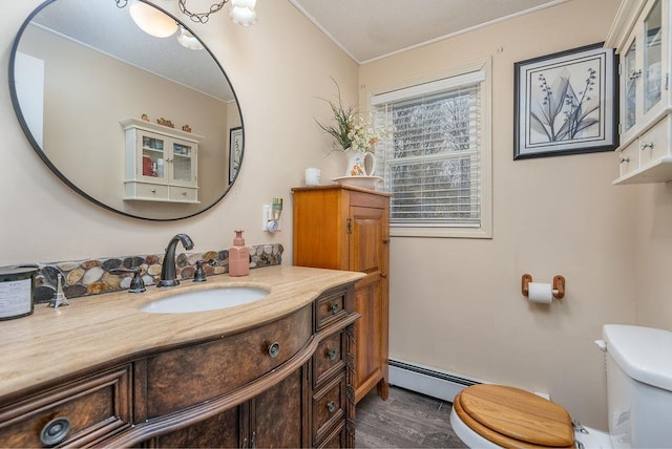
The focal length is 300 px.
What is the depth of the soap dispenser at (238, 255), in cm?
134.8
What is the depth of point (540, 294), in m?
1.754
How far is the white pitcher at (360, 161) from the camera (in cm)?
202.3
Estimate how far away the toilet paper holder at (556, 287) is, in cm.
176.9
